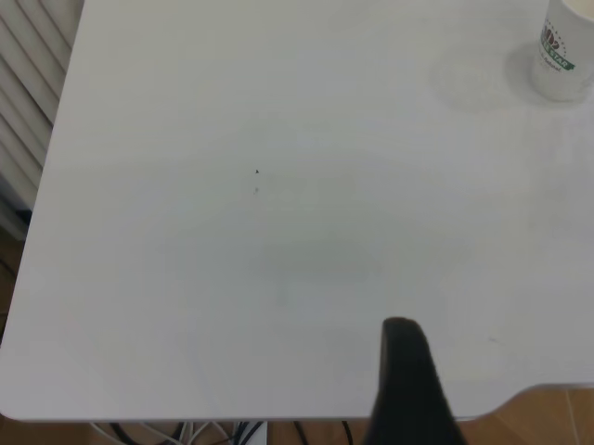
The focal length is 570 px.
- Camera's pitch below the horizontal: 62 degrees
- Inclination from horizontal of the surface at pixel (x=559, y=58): 82 degrees
